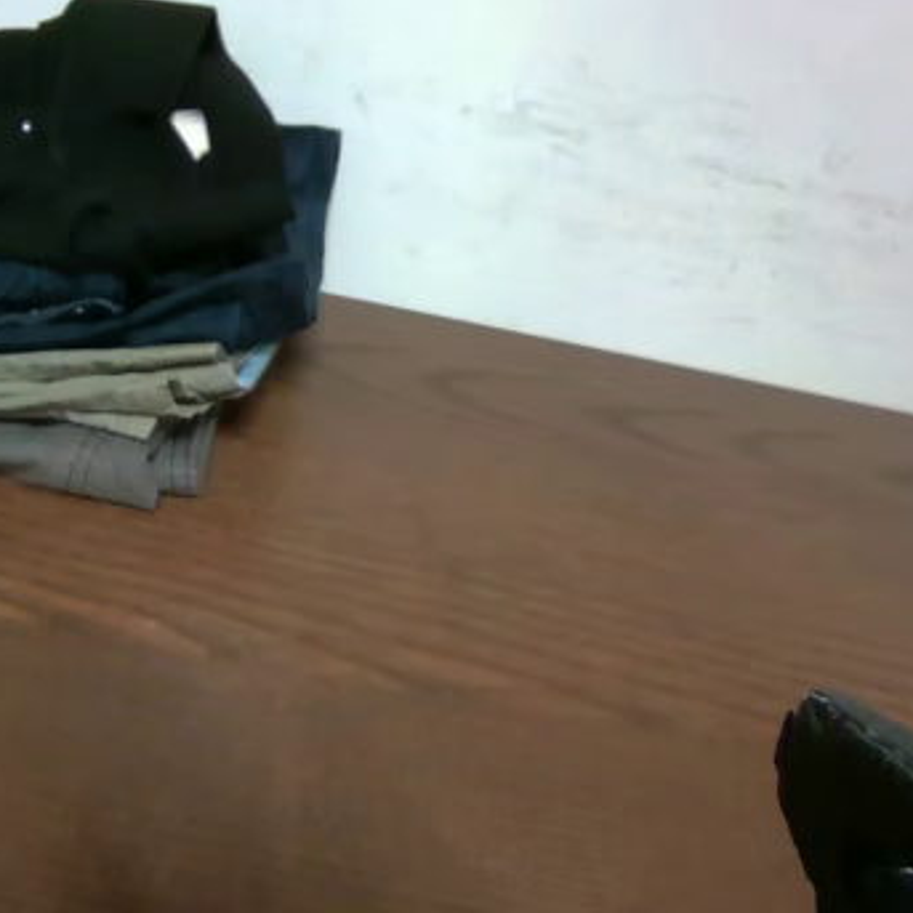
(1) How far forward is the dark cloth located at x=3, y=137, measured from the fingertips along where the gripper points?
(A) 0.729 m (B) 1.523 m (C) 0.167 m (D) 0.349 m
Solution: D
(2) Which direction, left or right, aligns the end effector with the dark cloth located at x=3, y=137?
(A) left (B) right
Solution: A
